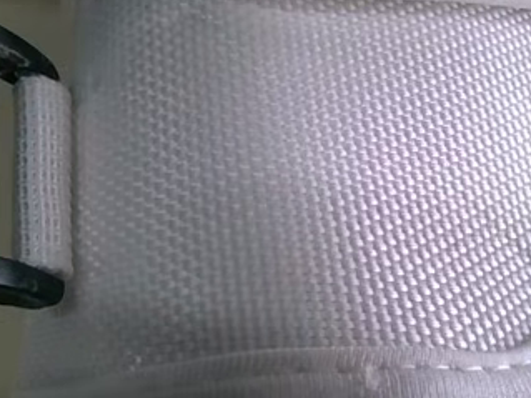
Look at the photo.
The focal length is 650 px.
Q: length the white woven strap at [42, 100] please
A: 0.023 meters
